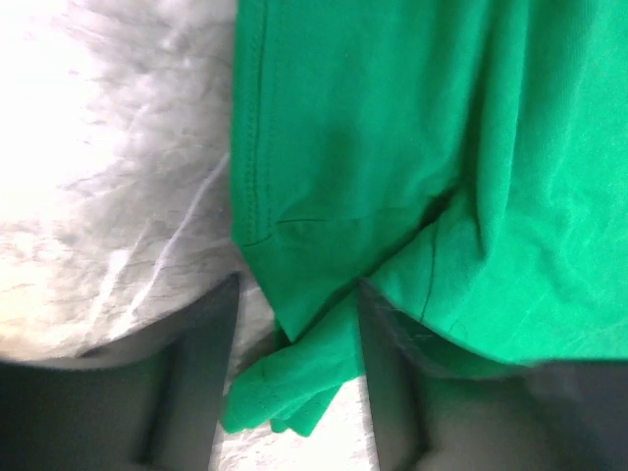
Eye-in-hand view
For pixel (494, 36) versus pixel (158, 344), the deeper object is pixel (494, 36).
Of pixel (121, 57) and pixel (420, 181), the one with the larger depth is pixel (420, 181).
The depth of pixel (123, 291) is 0.141 m.
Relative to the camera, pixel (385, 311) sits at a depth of 0.105 m.
